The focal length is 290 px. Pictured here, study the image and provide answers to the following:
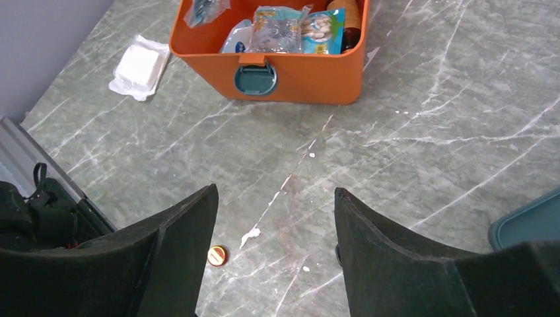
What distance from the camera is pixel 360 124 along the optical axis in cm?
37.4

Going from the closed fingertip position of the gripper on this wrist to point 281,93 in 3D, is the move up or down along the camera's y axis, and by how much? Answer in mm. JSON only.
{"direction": "up", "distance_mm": 102}

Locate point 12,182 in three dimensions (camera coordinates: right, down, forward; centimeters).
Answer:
(-49.0, 4.6, 50.9)

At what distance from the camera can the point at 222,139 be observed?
0.422 metres

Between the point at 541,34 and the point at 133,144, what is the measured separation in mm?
584

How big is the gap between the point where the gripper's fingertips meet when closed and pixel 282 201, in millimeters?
230

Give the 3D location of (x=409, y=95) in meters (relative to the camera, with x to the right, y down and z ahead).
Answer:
(0.160, -0.079, 0.367)

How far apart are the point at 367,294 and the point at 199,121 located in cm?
39.9

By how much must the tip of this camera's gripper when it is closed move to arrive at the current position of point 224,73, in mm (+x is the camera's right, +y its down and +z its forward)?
(-66, -118, 193)

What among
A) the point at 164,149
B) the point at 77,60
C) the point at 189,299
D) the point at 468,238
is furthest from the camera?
the point at 77,60

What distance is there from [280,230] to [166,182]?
0.192 m

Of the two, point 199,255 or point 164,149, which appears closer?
point 199,255

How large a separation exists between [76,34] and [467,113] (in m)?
0.704

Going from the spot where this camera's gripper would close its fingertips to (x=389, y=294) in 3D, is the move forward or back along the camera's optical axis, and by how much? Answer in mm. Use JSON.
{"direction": "back", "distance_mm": 81}

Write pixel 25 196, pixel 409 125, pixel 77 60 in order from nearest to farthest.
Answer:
1. pixel 409 125
2. pixel 25 196
3. pixel 77 60

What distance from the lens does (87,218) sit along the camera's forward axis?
17.51 inches

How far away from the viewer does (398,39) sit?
38.9 centimetres

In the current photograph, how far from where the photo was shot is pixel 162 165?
0.438 metres

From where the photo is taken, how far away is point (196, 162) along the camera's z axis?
1.391ft

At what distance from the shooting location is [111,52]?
528 millimetres

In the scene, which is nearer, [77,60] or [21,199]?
[21,199]

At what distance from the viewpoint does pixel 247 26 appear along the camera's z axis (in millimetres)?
388

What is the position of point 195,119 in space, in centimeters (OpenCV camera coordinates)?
(-13.9, -5.9, 44.3)

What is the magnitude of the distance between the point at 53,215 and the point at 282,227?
1.088 feet

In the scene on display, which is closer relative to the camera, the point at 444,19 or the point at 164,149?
the point at 444,19

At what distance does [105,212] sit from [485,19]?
605 mm

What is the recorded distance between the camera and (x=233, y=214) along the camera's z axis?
0.389 meters
